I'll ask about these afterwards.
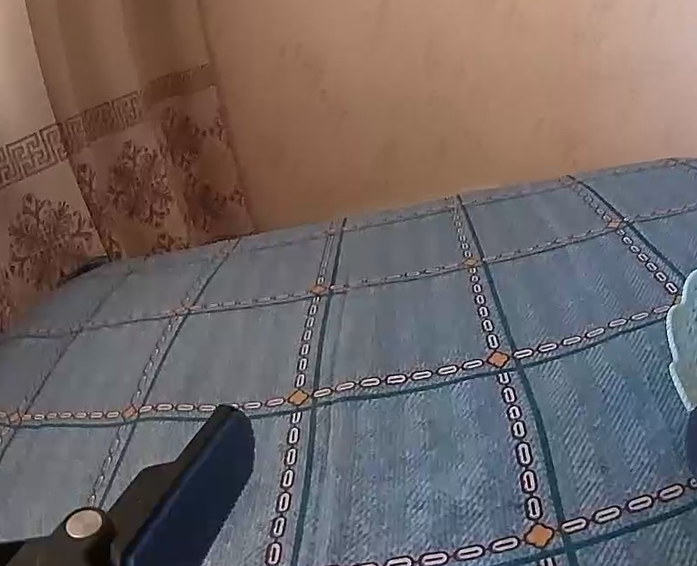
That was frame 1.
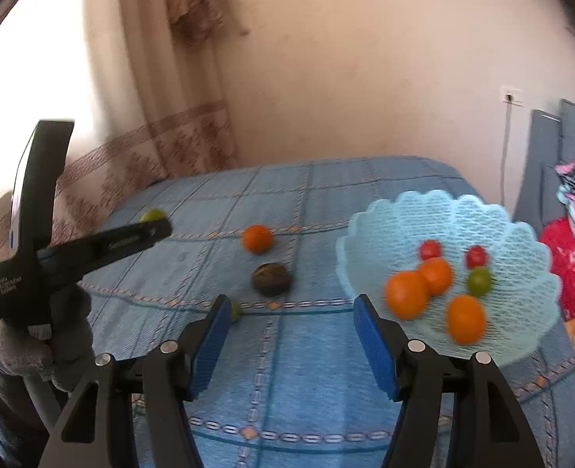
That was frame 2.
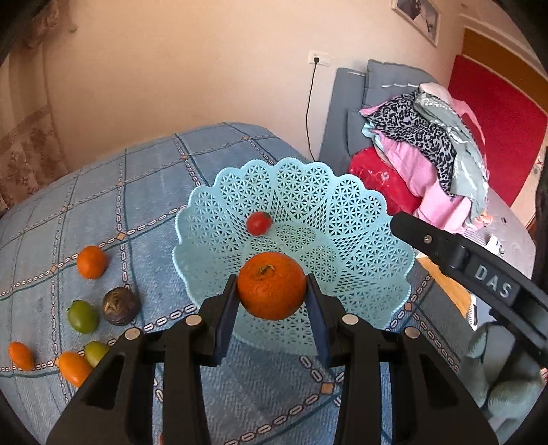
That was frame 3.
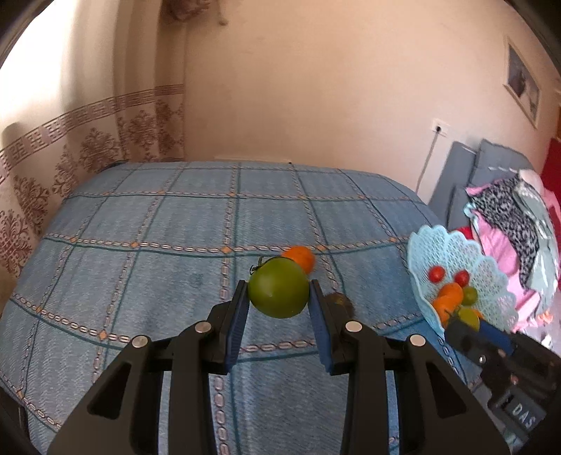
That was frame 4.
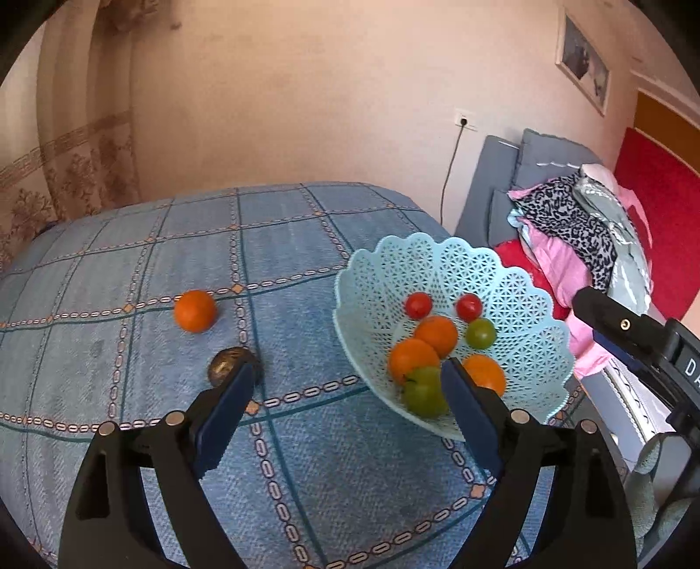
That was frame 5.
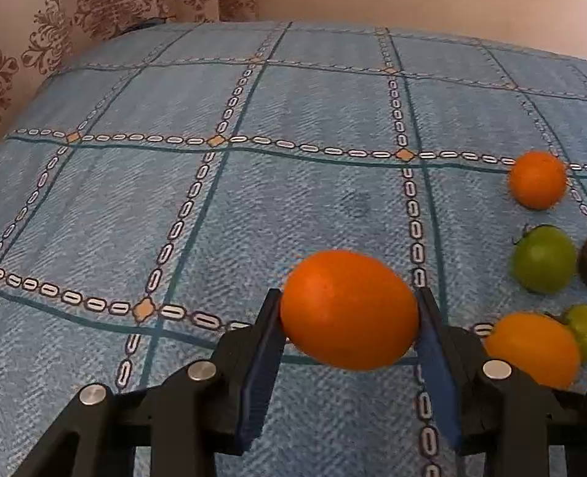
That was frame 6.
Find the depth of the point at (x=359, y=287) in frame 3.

18cm

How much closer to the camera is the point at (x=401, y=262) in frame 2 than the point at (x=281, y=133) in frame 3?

107cm

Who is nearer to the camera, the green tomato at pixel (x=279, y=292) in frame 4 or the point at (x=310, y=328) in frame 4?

The green tomato at pixel (x=279, y=292) in frame 4

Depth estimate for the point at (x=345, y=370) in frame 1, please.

35cm

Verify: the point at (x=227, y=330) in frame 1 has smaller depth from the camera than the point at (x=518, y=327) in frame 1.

No

